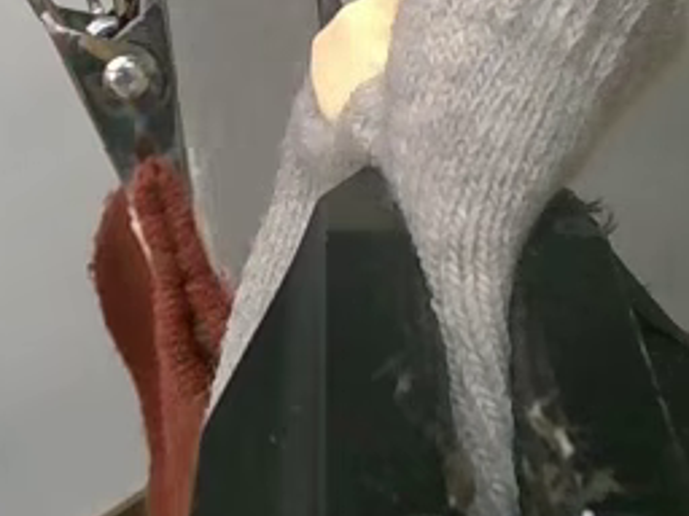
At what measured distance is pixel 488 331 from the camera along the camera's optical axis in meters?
0.071

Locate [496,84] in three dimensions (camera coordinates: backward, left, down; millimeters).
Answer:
(-75, -11, -12)

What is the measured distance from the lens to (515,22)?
0.075m

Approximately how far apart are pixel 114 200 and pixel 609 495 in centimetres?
9.7

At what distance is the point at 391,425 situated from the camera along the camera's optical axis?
64 mm

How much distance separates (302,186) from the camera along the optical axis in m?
0.094

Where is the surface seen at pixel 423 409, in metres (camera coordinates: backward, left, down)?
(-0.065, -0.005, 0.009)

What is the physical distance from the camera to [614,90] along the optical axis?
78 mm

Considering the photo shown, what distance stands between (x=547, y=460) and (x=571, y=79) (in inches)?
1.09

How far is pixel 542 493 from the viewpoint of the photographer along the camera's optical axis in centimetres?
6.5

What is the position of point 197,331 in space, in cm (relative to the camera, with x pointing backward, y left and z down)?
(-14.5, 2.0, 1.0)

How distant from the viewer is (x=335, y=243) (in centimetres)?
7.5

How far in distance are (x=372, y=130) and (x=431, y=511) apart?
3.3cm

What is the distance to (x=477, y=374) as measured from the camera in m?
0.071

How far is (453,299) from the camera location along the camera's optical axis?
7.2 centimetres
